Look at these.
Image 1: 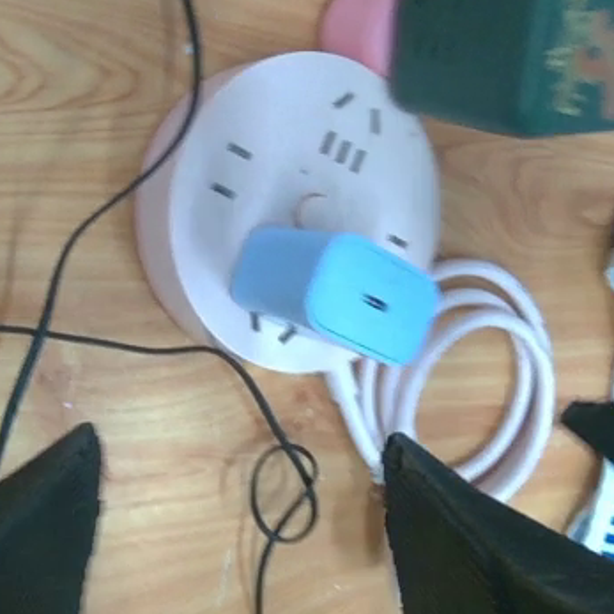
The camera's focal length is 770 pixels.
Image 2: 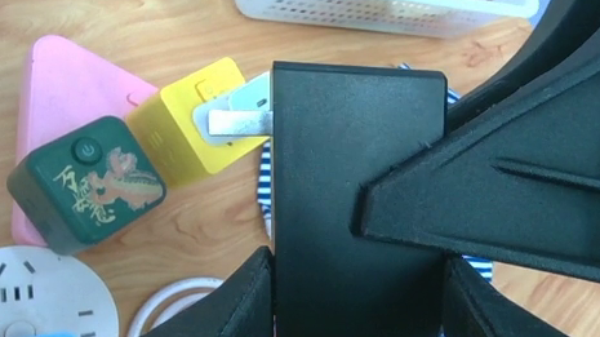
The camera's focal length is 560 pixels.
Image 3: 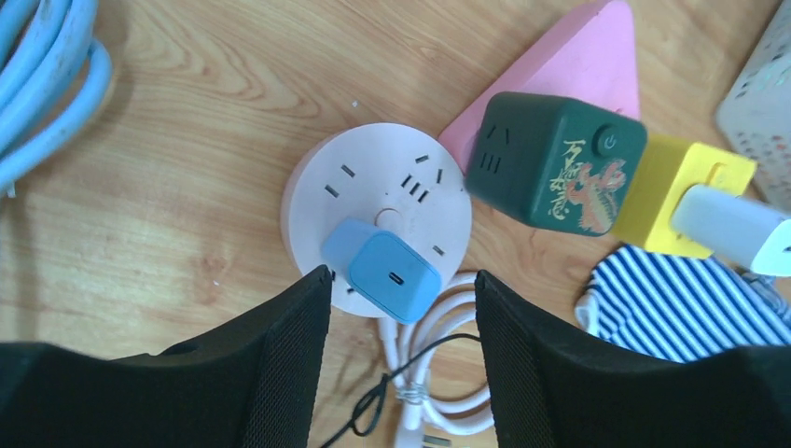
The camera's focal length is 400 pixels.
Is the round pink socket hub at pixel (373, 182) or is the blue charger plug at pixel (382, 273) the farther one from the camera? the round pink socket hub
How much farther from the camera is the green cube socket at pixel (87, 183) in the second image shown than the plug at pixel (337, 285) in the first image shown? 9.2 cm
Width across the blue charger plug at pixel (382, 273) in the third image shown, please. about 2.8 cm
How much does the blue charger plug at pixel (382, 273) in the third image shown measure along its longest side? about 5.5 cm
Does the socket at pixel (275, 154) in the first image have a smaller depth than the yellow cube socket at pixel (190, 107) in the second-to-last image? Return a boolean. true
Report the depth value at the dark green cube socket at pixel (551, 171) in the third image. about 17.0 cm
